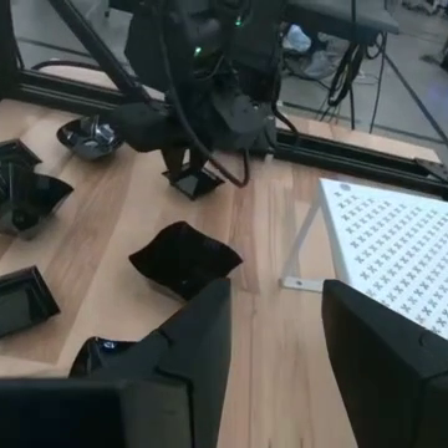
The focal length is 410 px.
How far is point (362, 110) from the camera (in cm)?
328.9
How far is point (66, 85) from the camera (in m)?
0.651
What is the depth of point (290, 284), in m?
0.455
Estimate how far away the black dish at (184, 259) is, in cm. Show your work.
Physical size ≈ 7.4 cm
Edges: (155, 283), (211, 239)
Size in pixels = sqrt((211 - 155)^2 + (283 - 239)^2) = 71 px
Distance from the camera = focal length * physical size / size in pixels = 410 * 7.4 / 71 = 42.7 cm
